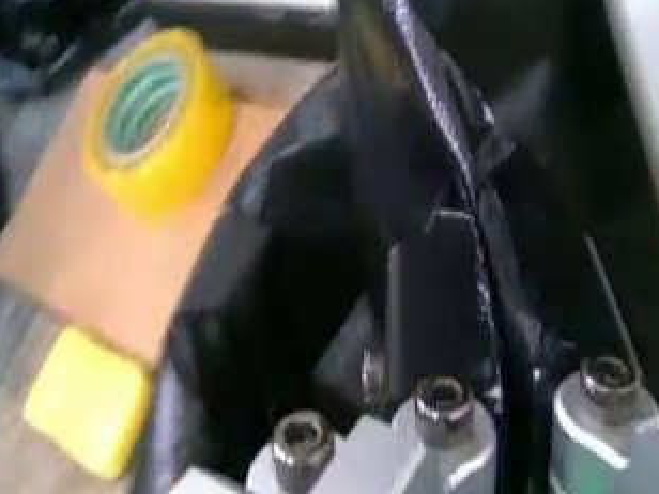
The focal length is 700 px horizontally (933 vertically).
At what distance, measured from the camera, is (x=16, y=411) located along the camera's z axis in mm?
665

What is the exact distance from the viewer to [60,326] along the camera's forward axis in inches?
26.99

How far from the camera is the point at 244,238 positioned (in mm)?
222

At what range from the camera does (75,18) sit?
84.8cm

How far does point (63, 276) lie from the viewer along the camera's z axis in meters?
0.622

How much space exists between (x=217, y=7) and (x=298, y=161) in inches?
20.71

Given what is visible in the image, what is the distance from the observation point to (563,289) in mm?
103

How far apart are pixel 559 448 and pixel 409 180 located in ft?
0.176

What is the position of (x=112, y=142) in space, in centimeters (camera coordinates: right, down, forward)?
(-18.3, -6.8, 61.0)

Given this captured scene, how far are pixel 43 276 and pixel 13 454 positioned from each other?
4.74 inches

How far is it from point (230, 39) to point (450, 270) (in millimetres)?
633

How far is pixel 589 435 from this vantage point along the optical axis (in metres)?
0.084

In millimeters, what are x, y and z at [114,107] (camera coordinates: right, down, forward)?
(-185, -92, 622)

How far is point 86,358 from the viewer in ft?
1.976

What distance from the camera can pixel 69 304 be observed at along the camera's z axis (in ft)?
1.991

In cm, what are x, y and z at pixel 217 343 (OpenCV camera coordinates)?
(-3.4, 2.2, 21.9)
